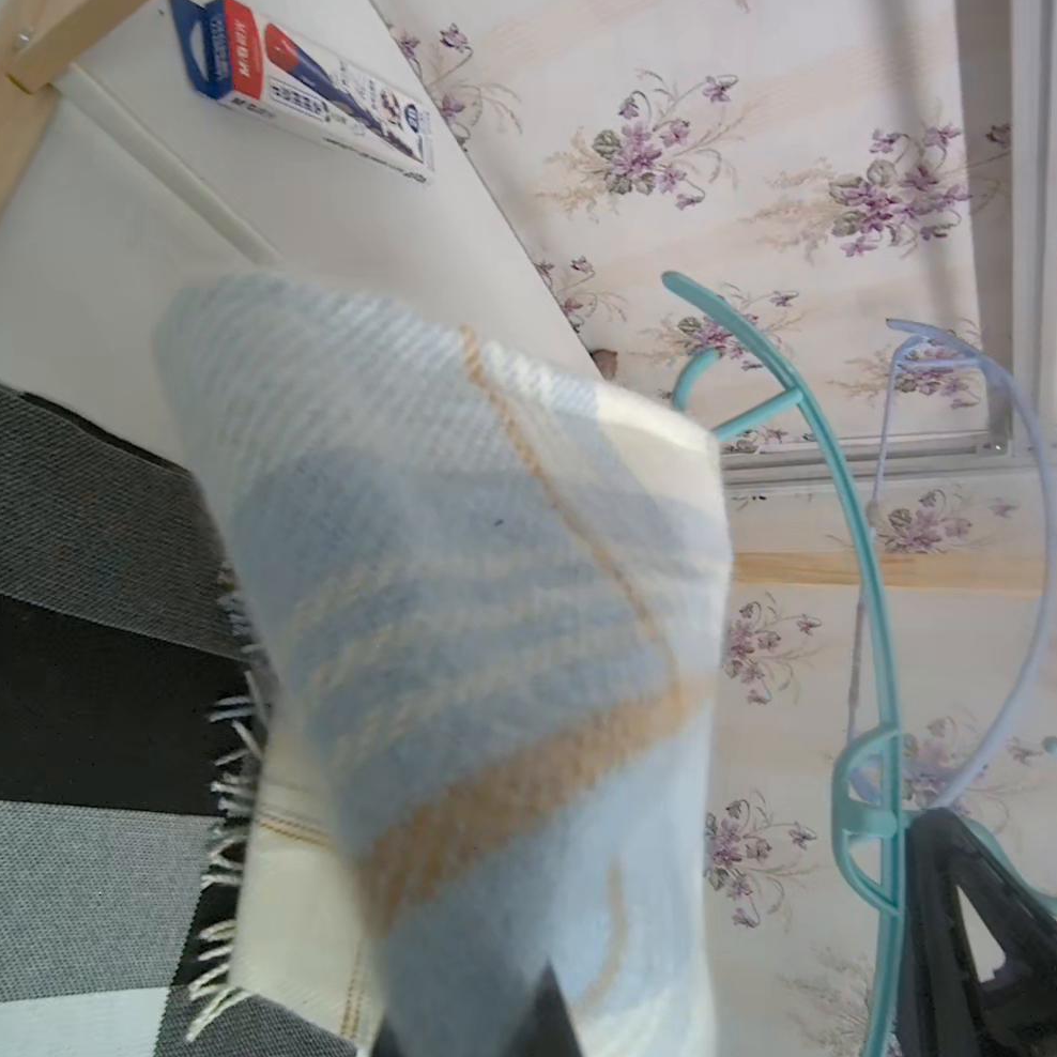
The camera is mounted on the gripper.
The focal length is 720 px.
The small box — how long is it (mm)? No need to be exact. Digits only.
186

